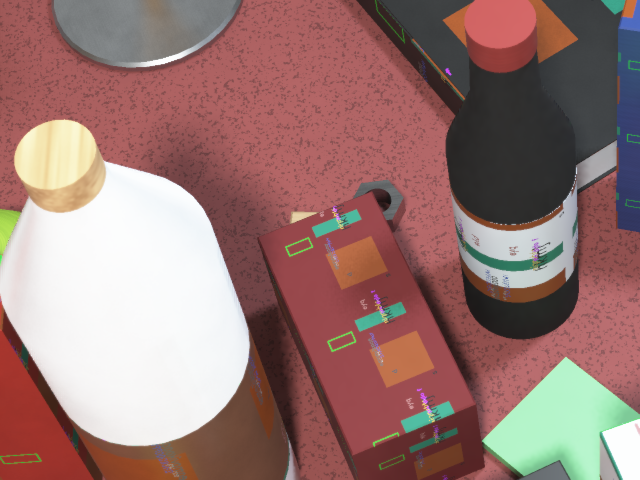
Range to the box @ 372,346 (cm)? 84.6
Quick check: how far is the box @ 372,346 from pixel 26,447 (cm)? 17.5
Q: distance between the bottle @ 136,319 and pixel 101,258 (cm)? 3.0
